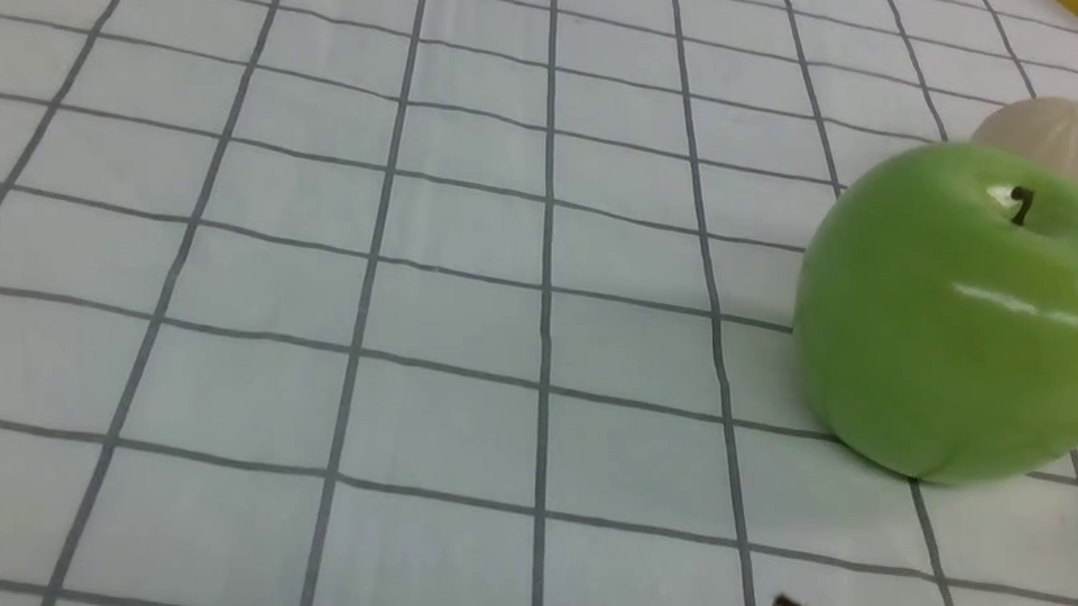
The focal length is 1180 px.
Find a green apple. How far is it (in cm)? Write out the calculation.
Position in the image: (975, 285)
Edges: (899, 472), (1038, 168)
Span in the image = √((1038 − 899)² + (472 − 168)²) = 334 px
Physical span ≈ 7.6 cm
Depth = focal length × physical span / span in the image = 1180 × 7.6 / 334 = 26.9 cm
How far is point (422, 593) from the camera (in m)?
0.24
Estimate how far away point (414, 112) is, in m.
0.37
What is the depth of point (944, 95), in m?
0.44
